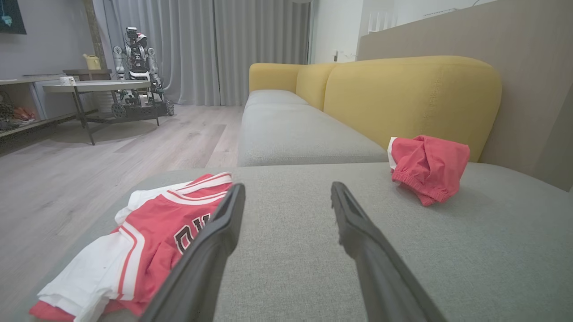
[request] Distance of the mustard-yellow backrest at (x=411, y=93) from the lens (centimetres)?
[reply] 74.8 centimetres
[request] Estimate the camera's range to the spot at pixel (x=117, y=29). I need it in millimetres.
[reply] 2974 millimetres
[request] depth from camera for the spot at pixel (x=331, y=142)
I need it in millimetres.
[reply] 817 millimetres
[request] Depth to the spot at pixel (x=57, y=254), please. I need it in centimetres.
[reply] 71.5 centimetres
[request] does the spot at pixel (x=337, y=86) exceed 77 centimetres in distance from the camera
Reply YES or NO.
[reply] YES
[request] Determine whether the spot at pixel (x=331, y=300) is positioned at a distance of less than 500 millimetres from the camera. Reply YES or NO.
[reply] YES
